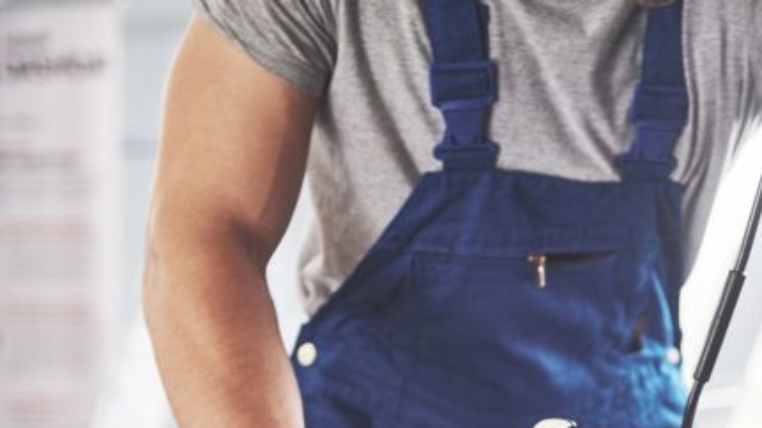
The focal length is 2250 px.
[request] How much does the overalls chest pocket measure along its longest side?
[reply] 0.19 m
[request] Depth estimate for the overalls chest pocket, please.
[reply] 1.85 m
